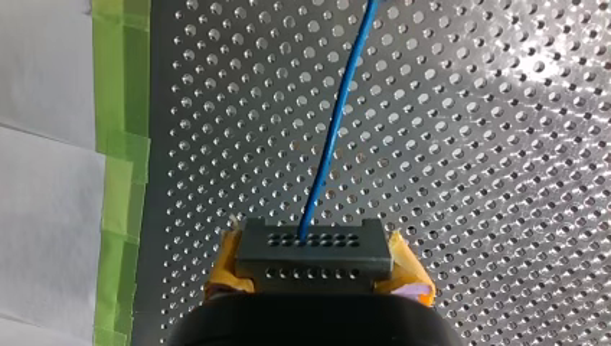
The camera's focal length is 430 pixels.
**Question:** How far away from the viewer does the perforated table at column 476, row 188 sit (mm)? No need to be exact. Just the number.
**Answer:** 383

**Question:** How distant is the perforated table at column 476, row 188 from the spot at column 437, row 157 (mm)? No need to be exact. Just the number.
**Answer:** 45

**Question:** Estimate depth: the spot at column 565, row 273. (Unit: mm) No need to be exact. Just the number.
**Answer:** 404

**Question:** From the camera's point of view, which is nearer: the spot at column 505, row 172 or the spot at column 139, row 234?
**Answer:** spot at column 505, row 172

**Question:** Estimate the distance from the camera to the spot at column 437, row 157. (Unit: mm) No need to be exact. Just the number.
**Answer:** 377

